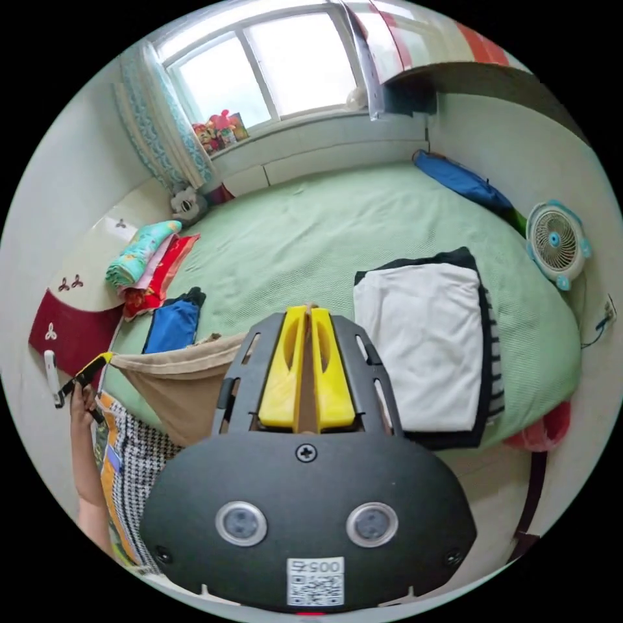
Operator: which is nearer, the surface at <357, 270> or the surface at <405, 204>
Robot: surface at <357, 270>
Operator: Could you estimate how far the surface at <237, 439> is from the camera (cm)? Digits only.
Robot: 4.7
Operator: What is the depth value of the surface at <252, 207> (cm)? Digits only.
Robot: 106.5
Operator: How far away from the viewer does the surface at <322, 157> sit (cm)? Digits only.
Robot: 109.4
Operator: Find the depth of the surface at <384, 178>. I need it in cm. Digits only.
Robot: 88.6
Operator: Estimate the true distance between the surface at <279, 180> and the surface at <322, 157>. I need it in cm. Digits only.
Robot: 39.9
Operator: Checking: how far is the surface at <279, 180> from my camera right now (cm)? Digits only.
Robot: 124.3
